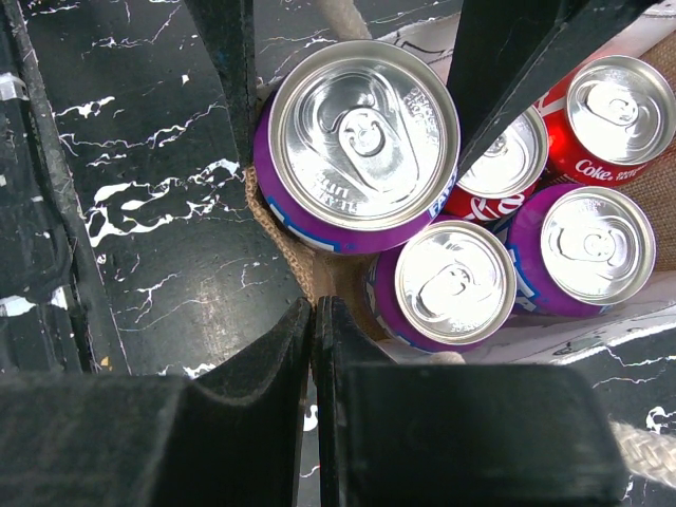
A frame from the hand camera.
camera depth of the bag at 660,201	21.1 cm
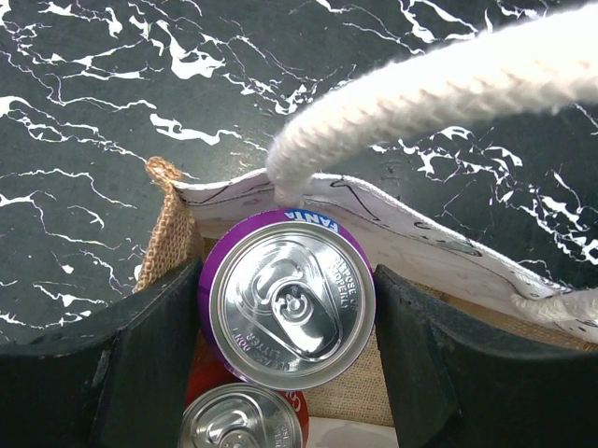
camera depth of the surface at 97,218	25.6 cm
